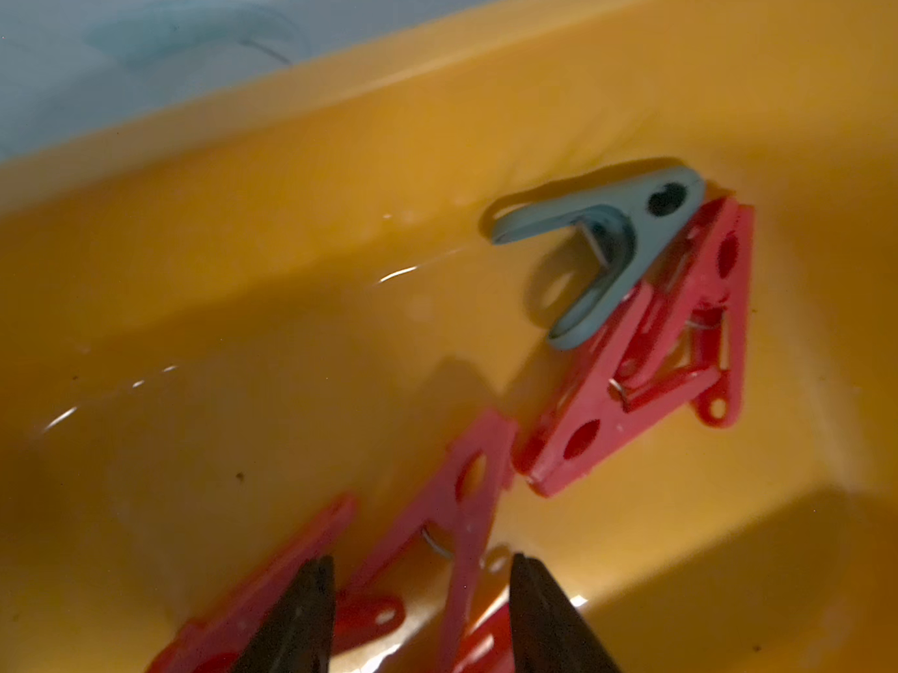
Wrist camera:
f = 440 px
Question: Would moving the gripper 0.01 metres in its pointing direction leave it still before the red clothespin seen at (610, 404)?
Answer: yes

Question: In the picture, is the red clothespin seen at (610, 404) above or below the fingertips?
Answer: above

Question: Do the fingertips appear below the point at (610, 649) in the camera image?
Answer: no

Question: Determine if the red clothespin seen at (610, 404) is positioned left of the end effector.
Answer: no

